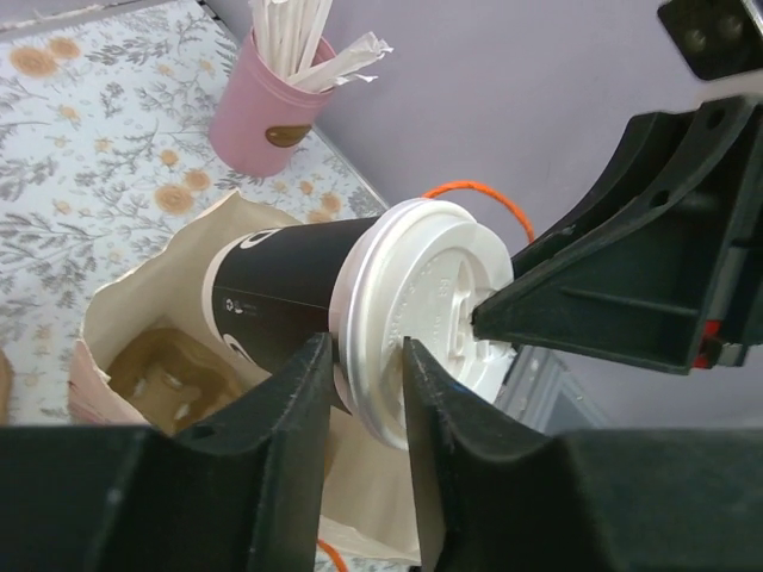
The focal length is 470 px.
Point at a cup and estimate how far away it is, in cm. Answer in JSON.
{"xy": [264, 118], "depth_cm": 50.3}
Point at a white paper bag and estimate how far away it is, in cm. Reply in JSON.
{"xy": [366, 511], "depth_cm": 30.3}
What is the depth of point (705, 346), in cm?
17.7
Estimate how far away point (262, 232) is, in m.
0.216
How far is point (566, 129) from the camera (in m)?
0.541
